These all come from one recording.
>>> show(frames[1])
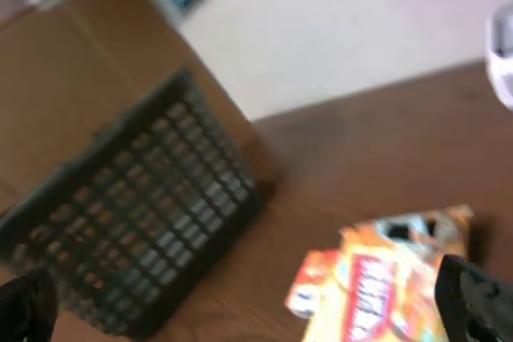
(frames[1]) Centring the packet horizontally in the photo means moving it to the left.
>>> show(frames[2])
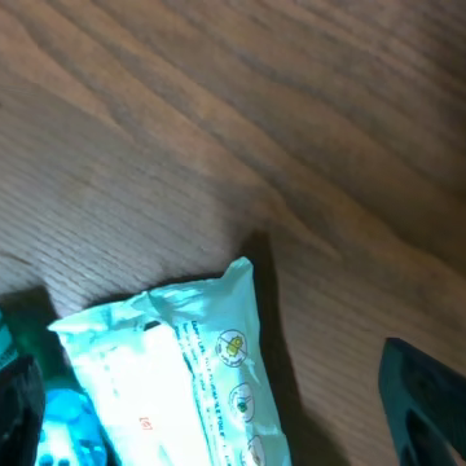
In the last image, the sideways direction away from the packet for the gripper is right.
